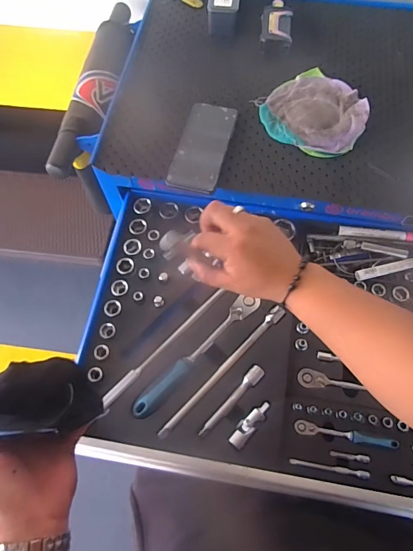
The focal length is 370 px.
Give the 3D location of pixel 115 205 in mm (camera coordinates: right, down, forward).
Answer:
(-158, -121, 645)

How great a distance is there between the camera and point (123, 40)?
0.724m

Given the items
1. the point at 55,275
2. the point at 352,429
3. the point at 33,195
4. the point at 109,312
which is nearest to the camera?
the point at 352,429

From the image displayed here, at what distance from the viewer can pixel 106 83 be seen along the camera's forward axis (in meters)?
0.676

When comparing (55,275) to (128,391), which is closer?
(128,391)

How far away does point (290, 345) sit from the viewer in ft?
1.761

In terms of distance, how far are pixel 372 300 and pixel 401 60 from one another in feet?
1.692

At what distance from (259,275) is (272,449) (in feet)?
0.792

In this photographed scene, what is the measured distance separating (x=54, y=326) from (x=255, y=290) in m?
1.288

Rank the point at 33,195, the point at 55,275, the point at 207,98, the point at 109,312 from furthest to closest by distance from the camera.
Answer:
the point at 55,275
the point at 33,195
the point at 207,98
the point at 109,312

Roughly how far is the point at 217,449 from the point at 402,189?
44.7 centimetres

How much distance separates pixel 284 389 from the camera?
510 millimetres

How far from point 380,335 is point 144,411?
0.316 m

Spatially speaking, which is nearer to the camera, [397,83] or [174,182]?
[174,182]

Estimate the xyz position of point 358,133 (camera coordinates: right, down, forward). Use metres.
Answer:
(0.229, -0.214, 0.561)

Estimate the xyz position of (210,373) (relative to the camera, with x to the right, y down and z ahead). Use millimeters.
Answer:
(5, 139, 526)

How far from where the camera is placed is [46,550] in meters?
0.337

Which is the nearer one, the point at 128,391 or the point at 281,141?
the point at 128,391

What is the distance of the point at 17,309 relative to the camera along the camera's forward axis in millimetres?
1475

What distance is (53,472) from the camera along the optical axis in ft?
1.228

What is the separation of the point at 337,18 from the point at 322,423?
689 mm

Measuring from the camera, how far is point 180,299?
0.573 meters

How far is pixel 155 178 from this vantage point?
56.1 cm
